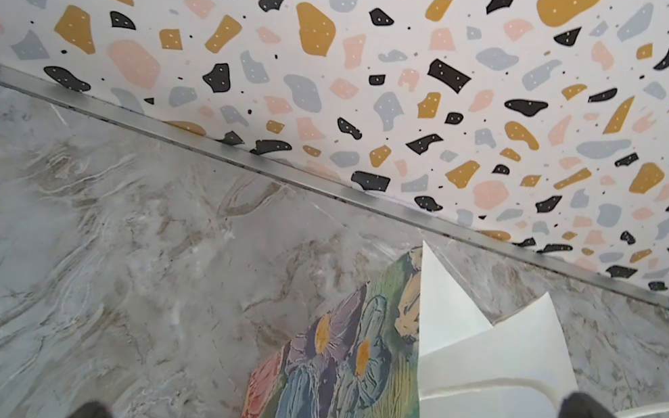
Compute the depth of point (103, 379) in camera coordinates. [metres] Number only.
0.390
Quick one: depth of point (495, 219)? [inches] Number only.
27.0
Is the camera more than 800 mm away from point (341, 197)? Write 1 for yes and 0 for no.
0
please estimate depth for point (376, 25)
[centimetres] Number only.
42.8
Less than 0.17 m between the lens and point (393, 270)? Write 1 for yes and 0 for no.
0
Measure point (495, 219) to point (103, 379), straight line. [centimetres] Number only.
53.7
